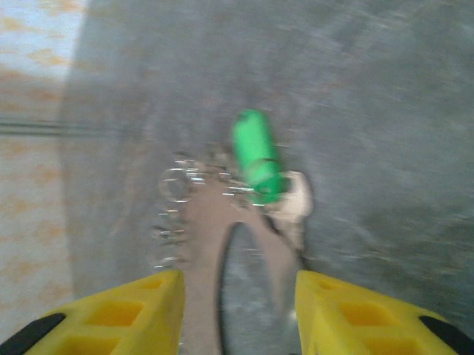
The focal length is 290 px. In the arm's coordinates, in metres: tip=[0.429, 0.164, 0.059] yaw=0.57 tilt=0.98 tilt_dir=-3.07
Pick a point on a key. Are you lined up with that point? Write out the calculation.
Key: at (298, 201)
Spot straight below the gripper: (319, 258)
Gap right in the picture: about -0.011 m
Gap up in the picture: about 0.022 m
Picture right, in the arm's axes = (cos(yaw), sin(yaw)) = (cos(0.57), sin(0.57)) = (0.842, 0.540)
Picture up, in the arm's axes = (-sin(yaw), cos(yaw)) = (-0.540, 0.842)
Move = gap right * picture right + gap up * picture up = -0.011 * (0.842, 0.540) + 0.022 * (-0.540, 0.842) = (-0.021, 0.013) m
Target = tip + move = (0.429, 0.164) + (-0.021, 0.013) = (0.408, 0.177) m
Length of the move = sqrt((-0.021)^2 + 0.013^2) = 0.025 m
Lined up (within 0.02 m)? 0.025 >= 0.02, so no
